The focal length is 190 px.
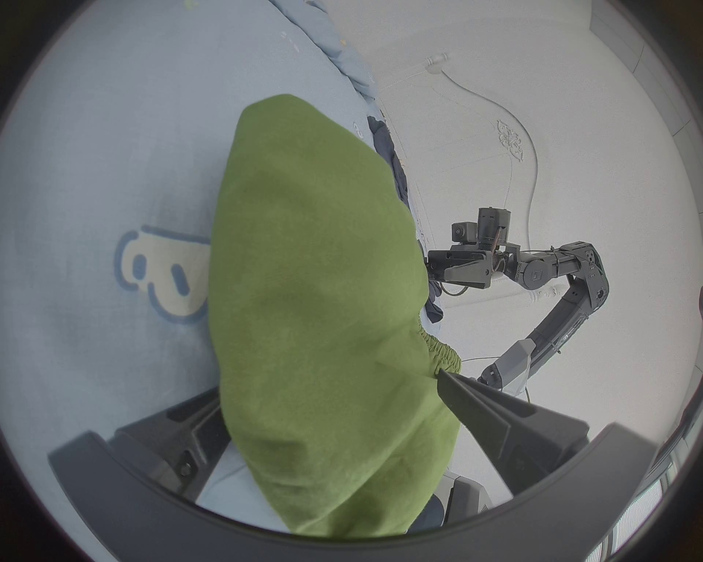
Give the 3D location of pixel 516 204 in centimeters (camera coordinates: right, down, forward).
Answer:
(70.0, -32.6, 61.0)

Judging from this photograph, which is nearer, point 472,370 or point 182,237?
point 182,237

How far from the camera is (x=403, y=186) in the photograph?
601mm

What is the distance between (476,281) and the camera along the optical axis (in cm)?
19.7

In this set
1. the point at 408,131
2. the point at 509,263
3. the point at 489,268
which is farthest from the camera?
the point at 408,131

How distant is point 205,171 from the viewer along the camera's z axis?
0.071 metres

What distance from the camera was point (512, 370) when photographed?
0.317 m

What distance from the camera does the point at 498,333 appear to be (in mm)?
682

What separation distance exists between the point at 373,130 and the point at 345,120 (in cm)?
24.1

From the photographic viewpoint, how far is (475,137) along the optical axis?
0.645 metres

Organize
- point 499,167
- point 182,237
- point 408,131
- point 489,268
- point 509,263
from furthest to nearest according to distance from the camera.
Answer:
point 408,131
point 499,167
point 509,263
point 489,268
point 182,237

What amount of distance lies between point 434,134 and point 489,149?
0.885 ft

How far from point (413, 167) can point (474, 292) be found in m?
0.647

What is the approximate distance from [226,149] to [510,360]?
566 millimetres

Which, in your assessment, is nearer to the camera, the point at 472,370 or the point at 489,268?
the point at 489,268

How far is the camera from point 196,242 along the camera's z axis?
6.6 cm

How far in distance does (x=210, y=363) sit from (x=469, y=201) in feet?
3.096

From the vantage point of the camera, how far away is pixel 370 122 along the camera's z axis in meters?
0.446

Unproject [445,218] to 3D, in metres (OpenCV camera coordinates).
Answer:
(0.420, -0.281, 0.769)

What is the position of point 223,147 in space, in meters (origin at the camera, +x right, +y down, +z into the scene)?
(-0.072, -0.075, 0.080)

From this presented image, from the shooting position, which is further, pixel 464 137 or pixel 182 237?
pixel 464 137

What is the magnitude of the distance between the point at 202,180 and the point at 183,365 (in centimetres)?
8.2

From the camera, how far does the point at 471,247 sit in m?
0.247
